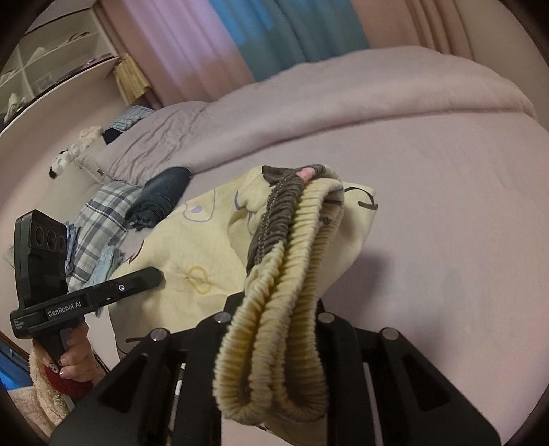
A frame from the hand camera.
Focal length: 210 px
Of the bed located at 446,191 and the bunched duvet located at 308,102, the camera is closer to the bed.
Along the camera's viewing axis, the spot at 219,63 is 1.03 metres out.
The camera is separated from the spot at 453,223 by 0.19 metres.
The distance from the bed located at 446,191 to the bunched duvet located at 308,102 is 0.40 metres.
The z-distance from the camera to the spot at 310,89 is 0.57 metres.
The spot at 238,171 and the spot at 219,63 are 1.06 metres apart.
Between the spot at 349,152 and the spot at 238,171, the lens is nearest to the spot at 349,152.
The camera sees the spot at 374,317 at a depth of 0.18 metres.
